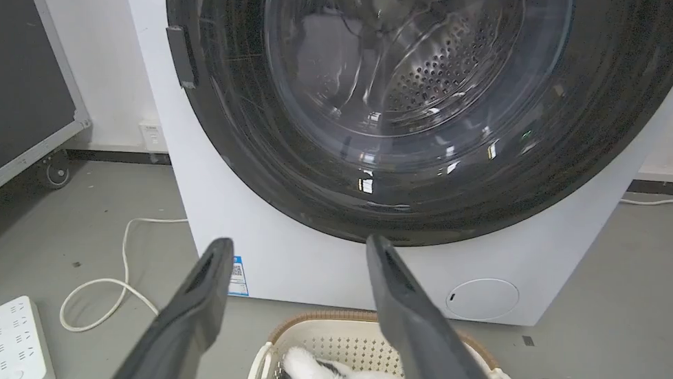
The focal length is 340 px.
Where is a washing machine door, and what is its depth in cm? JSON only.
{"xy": [421, 91], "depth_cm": 40.8}
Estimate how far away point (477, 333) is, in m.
0.61
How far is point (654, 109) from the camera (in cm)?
29.9
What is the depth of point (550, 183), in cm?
36.5
